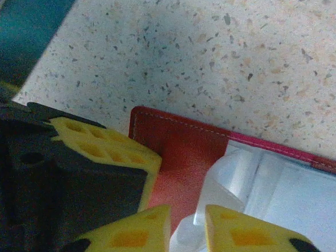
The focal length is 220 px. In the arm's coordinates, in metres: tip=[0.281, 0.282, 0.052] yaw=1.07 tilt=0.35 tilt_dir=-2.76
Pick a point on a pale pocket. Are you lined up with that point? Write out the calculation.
Pale pocket: at (309, 205)
Spot straight below the gripper: (203, 180)
Error right in the picture: about 0.054 m
Error up in the picture: about -0.008 m
Picture right, in the arm's axes = (cos(yaw), sin(yaw)) = (cos(1.07), sin(1.07)) = (0.480, 0.877)
Picture up, in the arm's axes = (-sin(yaw), cos(yaw)) = (-0.877, 0.480)
Move = error right * picture right + error up * picture up = 0.054 * (0.480, 0.877) + (-0.008) * (-0.877, 0.480) = (0.033, 0.044) m
Target = tip + move = (0.281, 0.282) + (0.033, 0.044) = (0.314, 0.326) m
Distance to move = sqrt(0.033^2 + 0.044^2) = 0.055 m
Lined up (within 0.02 m)? 0.055 >= 0.02, so no
